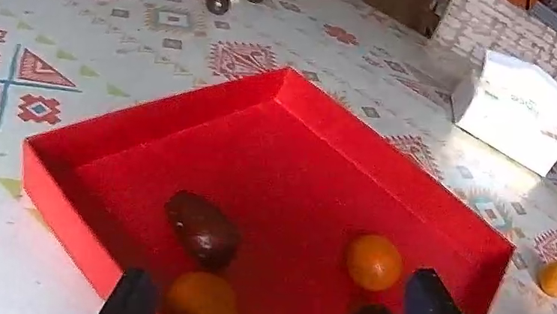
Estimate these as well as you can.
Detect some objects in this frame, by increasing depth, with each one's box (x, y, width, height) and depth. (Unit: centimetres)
1. dark brown fruit: [166, 191, 75, 80], 22.5 cm
2. orange fruit: [346, 234, 57, 57], 25.1 cm

